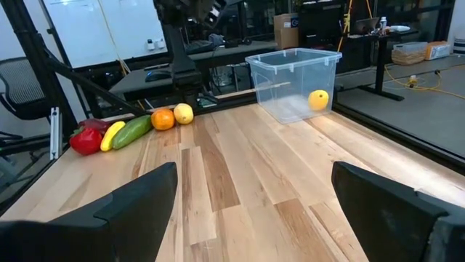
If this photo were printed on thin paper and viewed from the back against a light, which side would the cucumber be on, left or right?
Right.

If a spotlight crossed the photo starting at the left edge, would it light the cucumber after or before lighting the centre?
Before.

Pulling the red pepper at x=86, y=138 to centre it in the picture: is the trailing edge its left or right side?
Left.

